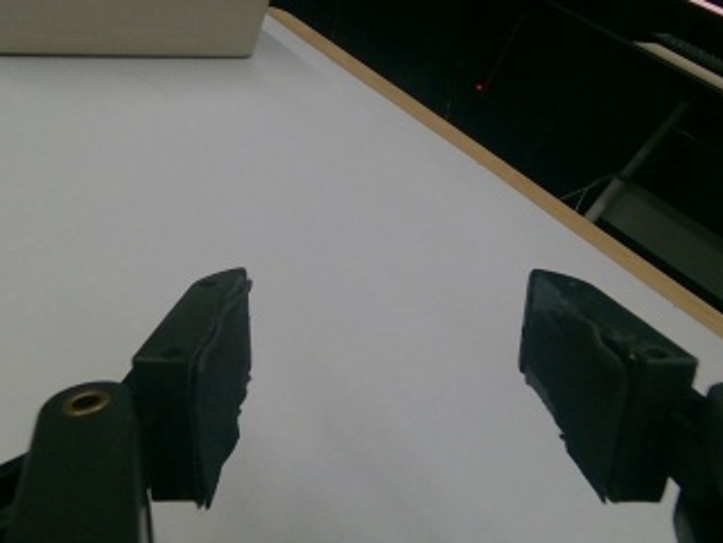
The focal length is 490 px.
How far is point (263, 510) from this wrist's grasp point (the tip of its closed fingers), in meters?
0.097

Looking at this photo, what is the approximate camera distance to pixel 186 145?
307mm

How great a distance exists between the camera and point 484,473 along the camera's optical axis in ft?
0.681

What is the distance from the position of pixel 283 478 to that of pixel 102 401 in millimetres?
125

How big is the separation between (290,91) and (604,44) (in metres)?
0.921

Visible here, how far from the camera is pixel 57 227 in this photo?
219 millimetres

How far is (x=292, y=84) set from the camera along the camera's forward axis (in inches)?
17.28

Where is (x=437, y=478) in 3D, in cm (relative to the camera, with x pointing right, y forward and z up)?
(3.0, 19.8, -8.3)

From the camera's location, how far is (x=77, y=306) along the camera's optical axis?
0.635 feet

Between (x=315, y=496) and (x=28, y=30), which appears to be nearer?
(x=315, y=496)

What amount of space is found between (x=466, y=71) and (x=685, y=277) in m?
1.027

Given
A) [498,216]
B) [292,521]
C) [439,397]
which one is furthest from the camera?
[498,216]

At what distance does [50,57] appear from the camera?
32.5 centimetres

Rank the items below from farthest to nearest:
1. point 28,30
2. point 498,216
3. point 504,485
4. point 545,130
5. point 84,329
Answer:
1. point 545,130
2. point 498,216
3. point 28,30
4. point 504,485
5. point 84,329

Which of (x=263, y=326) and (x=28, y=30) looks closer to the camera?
(x=263, y=326)

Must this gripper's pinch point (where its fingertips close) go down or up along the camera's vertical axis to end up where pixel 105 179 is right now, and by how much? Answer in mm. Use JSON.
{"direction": "up", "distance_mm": 55}

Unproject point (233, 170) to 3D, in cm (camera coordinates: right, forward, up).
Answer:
(-8.0, 30.5, 6.3)

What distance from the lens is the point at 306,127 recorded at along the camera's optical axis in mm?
386

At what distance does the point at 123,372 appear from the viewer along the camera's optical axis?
18.1 centimetres

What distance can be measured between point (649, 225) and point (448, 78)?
32.20 inches

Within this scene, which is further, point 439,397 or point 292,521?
point 439,397

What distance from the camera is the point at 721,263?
4.997 feet

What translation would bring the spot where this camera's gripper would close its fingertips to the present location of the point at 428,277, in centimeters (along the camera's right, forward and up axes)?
(3.5, 18.5, 0.3)

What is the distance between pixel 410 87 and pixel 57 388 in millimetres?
1628

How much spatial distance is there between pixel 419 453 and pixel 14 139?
25.8cm

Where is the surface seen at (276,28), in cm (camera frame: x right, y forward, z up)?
(-9.4, 53.7, 26.8)

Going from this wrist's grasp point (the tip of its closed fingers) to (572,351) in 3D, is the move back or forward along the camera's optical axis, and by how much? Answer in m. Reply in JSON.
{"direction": "back", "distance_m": 0.028}
